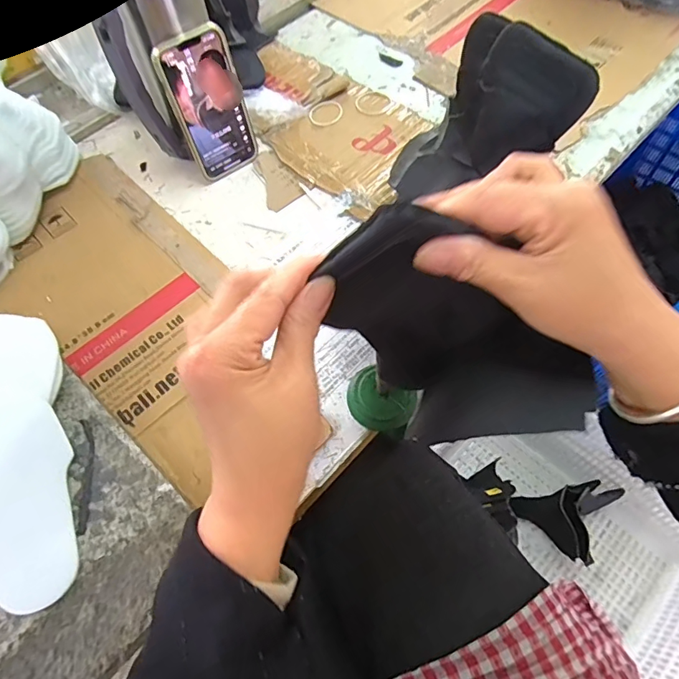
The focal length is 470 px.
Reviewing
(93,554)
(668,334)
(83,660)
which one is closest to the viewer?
(668,334)

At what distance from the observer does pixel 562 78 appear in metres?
0.413

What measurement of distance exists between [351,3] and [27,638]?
89.6 centimetres

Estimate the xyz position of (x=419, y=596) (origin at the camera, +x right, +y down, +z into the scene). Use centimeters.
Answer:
(6.9, 22.3, 40.9)

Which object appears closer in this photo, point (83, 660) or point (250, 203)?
point (83, 660)

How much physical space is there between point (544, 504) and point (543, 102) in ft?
2.892

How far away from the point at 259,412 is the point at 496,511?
840 millimetres

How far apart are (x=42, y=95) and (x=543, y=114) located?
0.727 metres

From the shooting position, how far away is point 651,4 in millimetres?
715

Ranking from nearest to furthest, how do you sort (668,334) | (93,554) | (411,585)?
1. (668,334)
2. (93,554)
3. (411,585)

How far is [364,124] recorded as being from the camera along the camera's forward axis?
0.607 meters

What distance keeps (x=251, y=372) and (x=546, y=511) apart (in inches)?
40.11

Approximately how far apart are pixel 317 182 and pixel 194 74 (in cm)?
16.8

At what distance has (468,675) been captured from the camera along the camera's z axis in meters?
0.377

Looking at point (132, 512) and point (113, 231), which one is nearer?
point (132, 512)

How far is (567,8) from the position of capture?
0.730 metres

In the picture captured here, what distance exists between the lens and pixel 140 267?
1.699ft

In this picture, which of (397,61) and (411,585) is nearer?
(411,585)

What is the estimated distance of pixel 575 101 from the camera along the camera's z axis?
422 mm

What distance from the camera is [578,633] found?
0.402 meters

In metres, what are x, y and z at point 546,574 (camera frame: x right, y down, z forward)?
(0.439, 0.499, 1.000)

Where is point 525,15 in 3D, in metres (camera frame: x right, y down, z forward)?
(0.288, -0.503, 0.731)

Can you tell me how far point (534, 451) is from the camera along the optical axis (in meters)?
1.123
